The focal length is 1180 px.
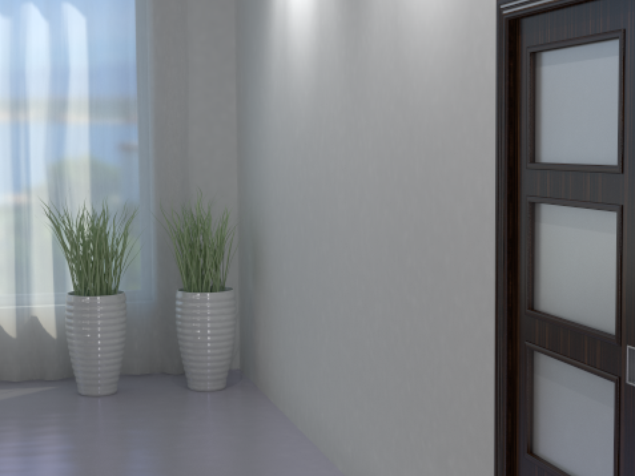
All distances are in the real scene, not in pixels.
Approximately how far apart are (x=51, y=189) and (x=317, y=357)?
8.57ft

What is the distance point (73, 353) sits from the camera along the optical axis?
7430 mm

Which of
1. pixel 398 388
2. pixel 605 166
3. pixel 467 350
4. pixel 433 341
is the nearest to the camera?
pixel 605 166

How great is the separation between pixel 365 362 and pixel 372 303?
300 mm

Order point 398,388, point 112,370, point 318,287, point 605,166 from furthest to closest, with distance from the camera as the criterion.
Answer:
point 112,370
point 318,287
point 398,388
point 605,166

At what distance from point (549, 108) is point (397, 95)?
1.31 meters

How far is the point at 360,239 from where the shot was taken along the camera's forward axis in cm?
534

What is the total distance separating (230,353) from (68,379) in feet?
3.95

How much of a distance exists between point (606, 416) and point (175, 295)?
5162mm

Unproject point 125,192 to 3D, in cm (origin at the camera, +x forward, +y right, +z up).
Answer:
(798, -131, 31)

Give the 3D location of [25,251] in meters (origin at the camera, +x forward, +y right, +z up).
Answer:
(7.87, -1.97, -0.09)

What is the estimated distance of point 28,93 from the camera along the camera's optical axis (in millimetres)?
7800

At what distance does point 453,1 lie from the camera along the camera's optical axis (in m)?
4.15

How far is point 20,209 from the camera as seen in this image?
308 inches

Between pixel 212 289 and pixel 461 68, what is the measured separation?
12.3 feet

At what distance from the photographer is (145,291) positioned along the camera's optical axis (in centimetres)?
807

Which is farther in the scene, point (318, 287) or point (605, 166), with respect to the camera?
point (318, 287)

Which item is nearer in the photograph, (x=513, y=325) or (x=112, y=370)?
(x=513, y=325)

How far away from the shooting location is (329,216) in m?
5.85

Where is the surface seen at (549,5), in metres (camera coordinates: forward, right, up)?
(3.40, 0.66, 0.66)

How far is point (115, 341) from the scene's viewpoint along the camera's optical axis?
7421 mm

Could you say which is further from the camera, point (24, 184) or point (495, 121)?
point (24, 184)

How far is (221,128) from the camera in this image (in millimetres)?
8195
